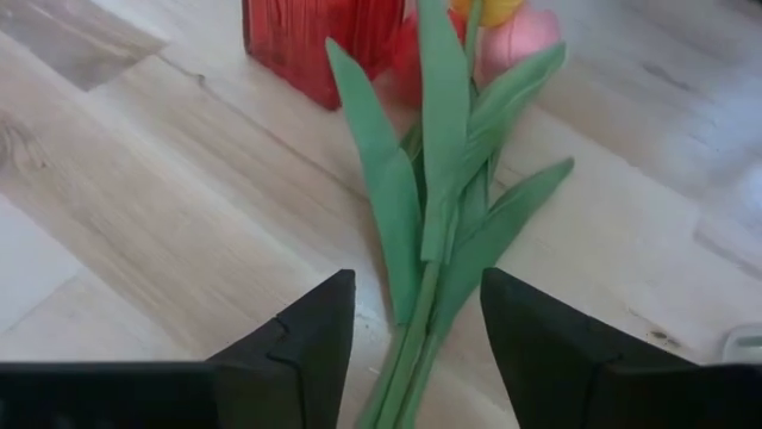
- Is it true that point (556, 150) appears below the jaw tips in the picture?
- No
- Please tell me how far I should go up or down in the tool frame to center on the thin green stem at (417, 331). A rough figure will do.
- 2 centimeters down
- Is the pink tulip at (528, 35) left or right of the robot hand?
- Right
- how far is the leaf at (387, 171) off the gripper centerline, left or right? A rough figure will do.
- 1 centimeter left
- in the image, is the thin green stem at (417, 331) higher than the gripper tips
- No
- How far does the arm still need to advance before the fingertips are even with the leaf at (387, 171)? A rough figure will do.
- 3 centimeters
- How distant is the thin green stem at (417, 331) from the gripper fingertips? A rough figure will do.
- 2 centimeters
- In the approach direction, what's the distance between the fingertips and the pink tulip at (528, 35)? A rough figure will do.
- 9 centimeters
